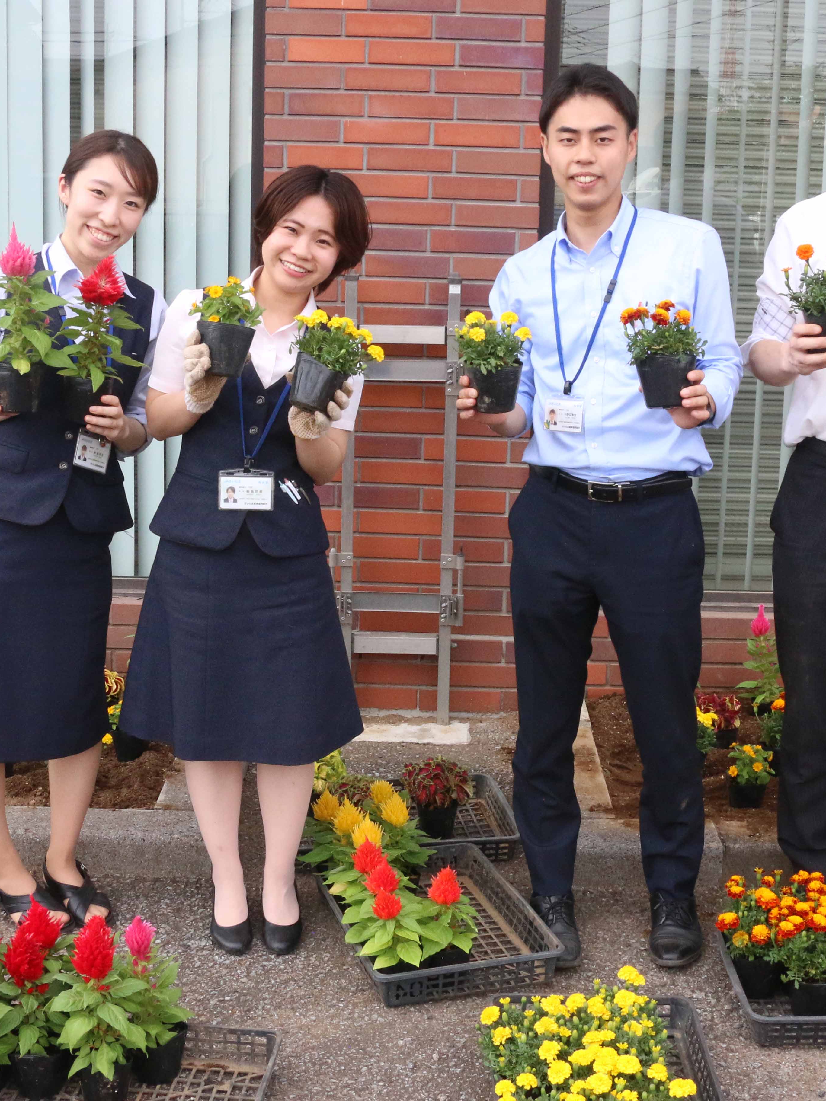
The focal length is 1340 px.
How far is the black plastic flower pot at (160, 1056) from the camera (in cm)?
277.7
